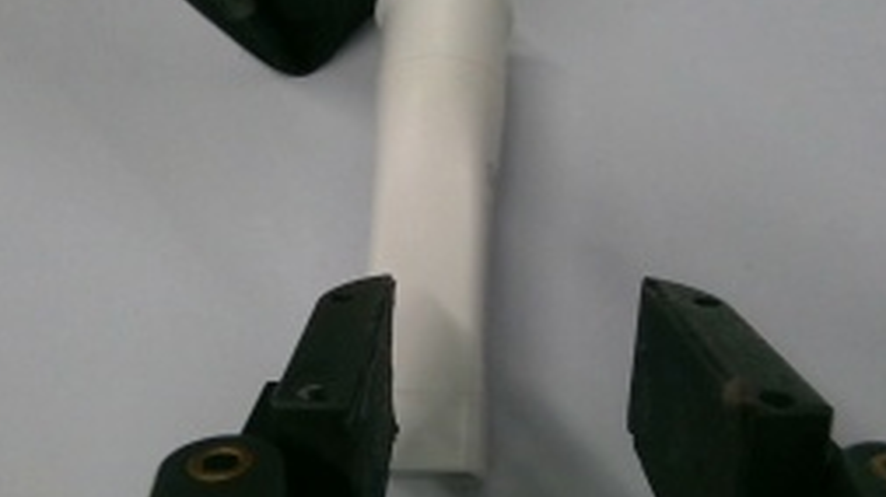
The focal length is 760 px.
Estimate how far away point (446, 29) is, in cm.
14.0
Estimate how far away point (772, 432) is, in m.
0.068
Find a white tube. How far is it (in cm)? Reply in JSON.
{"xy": [443, 15], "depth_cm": 14.0}
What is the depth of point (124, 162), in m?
0.164
